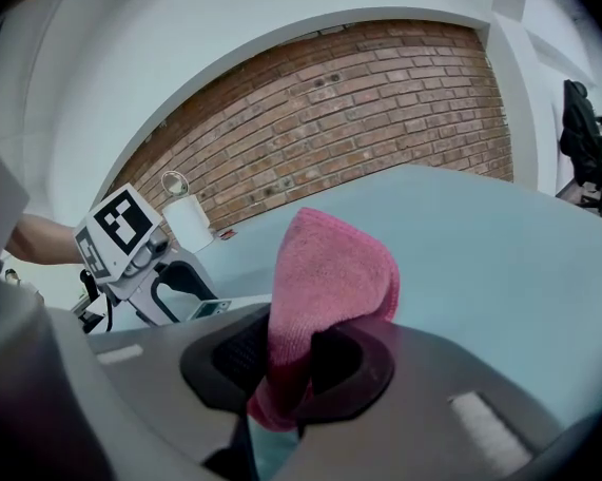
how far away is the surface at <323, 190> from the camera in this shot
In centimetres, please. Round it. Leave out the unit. 66
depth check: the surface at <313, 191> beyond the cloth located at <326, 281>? yes
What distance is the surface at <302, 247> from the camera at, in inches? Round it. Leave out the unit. 4
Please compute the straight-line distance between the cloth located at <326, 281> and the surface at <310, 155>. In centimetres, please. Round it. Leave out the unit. 64
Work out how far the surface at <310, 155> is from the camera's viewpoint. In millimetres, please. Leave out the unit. 602
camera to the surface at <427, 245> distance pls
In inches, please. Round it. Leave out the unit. 7
